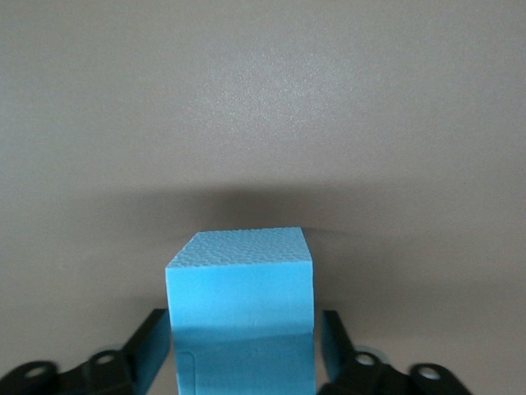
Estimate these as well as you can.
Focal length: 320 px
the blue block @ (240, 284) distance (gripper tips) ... 50 millimetres.
